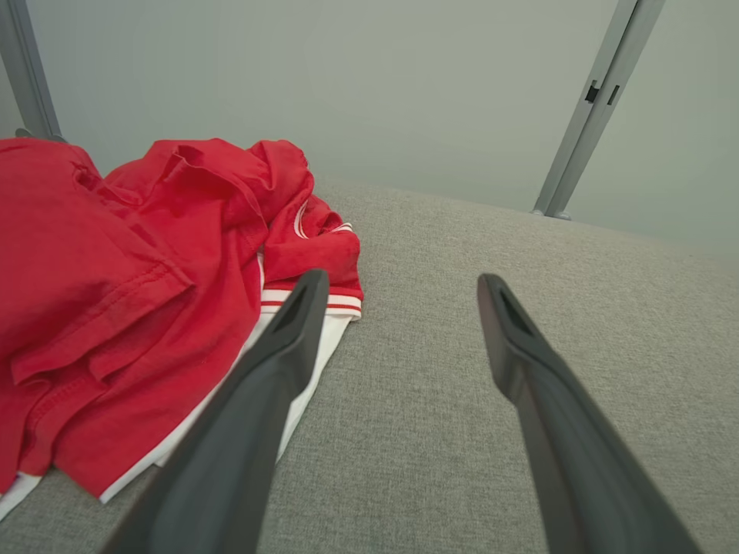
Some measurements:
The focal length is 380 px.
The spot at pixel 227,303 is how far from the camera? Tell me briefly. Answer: I'd say 19.2 cm.
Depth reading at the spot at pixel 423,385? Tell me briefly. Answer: That's 21.2 cm.
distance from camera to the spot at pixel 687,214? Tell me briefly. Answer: The spot at pixel 687,214 sits about 68.8 cm away.
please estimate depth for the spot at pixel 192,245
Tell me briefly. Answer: Roughly 20.5 cm.
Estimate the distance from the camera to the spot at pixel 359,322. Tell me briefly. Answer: That's 24.1 cm.
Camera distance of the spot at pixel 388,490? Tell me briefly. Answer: That's 17.1 cm.
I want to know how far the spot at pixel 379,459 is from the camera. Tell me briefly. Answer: It's roughly 18.0 cm from the lens.
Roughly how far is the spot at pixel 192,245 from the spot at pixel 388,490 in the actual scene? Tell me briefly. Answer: That's roughly 15.7 cm.
